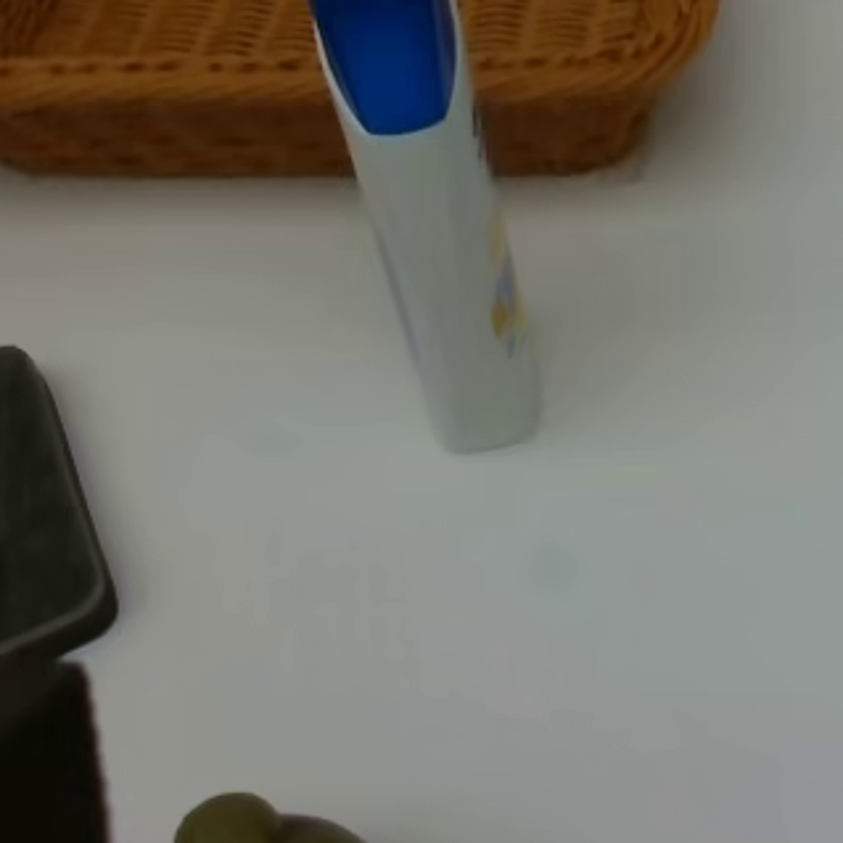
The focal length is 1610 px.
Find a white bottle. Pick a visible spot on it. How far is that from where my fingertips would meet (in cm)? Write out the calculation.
Where the fingertips would meet: pixel (694, 720), depth ≈ 12.0 cm
White bottle: pixel (387, 27), depth ≈ 35.7 cm
Ahead = object depth - fingertip depth = 35.7 - 12.0 = 23.7 cm
Right of the fingertips ≈ -6.3 cm
Down from the fingertips ≈ -9.5 cm
Straight-line distance = sqrt(ahead^2 + right^2 + down^2) = sqrt(23.7^2 + (-6.3)^2 + (-9.5)^2) = 26.3 cm
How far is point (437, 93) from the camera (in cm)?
37.1
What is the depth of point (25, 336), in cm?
51.1
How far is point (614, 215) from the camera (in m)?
0.531
